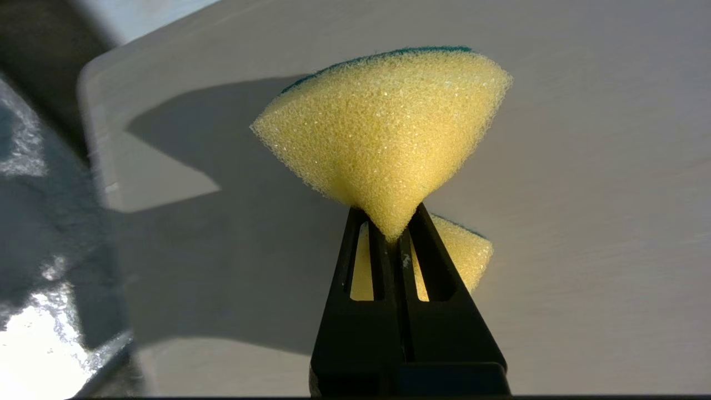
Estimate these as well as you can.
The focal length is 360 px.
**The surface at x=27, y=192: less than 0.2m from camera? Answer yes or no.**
No

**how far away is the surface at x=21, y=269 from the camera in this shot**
Around 0.369m

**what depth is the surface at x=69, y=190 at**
Around 0.404m

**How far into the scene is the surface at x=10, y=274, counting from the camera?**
Around 0.364m

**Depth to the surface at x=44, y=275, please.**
Around 0.380m

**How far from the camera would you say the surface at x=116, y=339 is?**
Around 0.408m

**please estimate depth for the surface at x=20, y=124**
Around 0.380m

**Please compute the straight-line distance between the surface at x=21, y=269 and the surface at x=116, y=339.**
Around 0.120m

